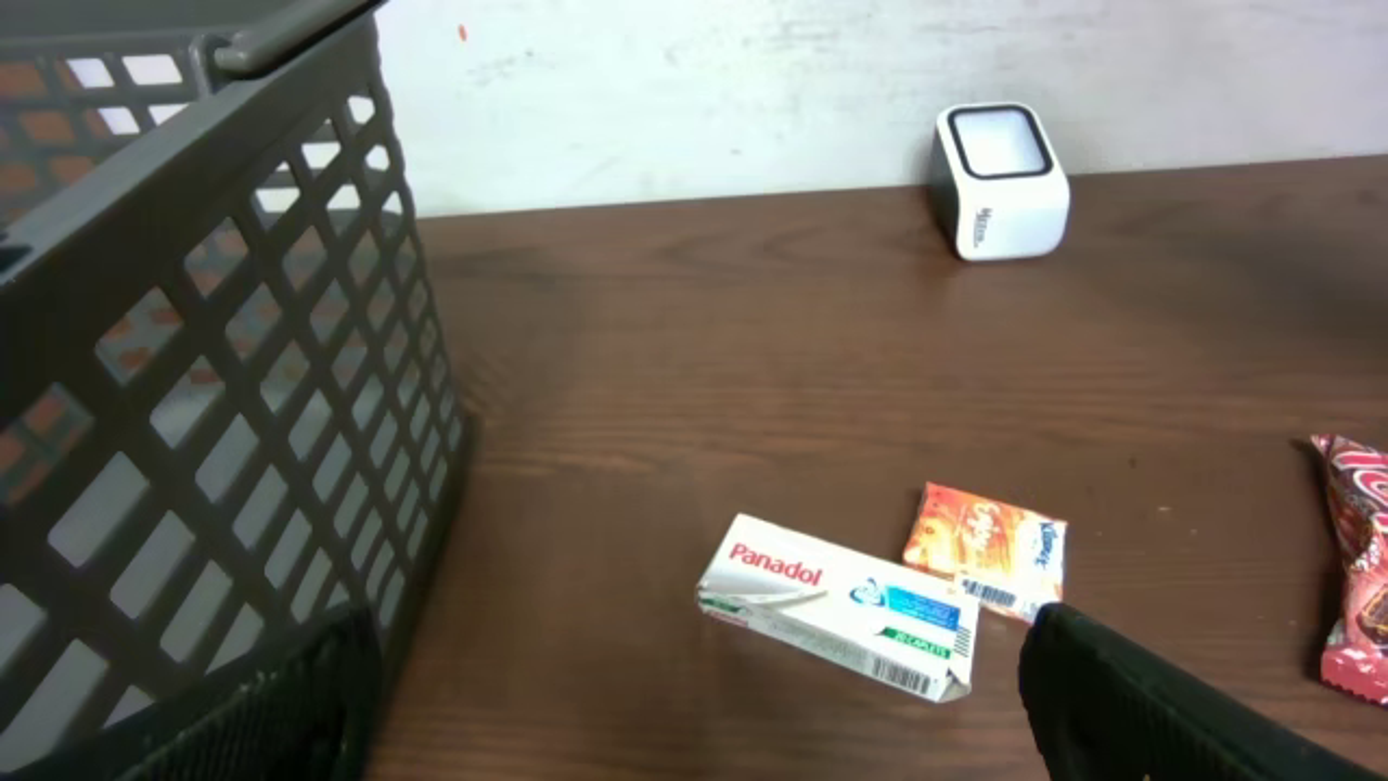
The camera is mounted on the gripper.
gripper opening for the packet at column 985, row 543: 0.074 meters
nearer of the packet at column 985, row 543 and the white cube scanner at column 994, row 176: the packet
